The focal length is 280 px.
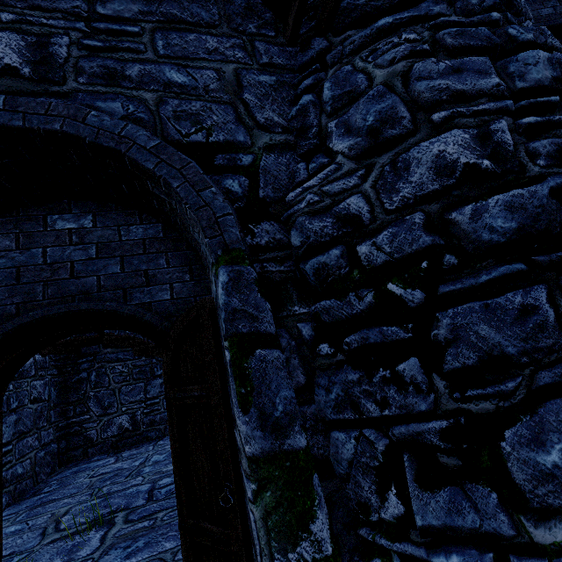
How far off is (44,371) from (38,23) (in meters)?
8.17

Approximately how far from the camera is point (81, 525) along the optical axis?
4.41 m

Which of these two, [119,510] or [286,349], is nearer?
[286,349]

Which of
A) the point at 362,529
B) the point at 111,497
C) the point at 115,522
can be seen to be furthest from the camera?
the point at 111,497

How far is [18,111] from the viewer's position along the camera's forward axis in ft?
7.13

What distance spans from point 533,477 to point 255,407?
164cm

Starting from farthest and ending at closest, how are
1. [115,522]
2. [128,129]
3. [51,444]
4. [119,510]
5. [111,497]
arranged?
[51,444]
[111,497]
[119,510]
[115,522]
[128,129]

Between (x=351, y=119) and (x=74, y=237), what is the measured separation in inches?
121

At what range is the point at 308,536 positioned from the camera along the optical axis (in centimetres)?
183

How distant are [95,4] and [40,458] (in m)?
9.22

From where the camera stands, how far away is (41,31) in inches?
97.7

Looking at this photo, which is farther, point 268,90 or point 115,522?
point 115,522

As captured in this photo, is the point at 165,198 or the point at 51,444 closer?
the point at 165,198

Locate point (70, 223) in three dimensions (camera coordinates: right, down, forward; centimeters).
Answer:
(-231, -63, 308)

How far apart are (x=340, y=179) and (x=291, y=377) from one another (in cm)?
166

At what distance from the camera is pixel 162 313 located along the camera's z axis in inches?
121

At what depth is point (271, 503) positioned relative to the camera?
183 centimetres

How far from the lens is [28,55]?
240 centimetres

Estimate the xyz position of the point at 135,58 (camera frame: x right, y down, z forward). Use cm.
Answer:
(-137, -210, 265)

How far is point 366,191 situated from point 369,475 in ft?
7.01

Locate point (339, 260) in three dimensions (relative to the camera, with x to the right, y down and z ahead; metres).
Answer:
(0.47, -0.17, 2.29)

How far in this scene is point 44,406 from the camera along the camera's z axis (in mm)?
7398

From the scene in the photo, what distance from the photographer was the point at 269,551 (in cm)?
179
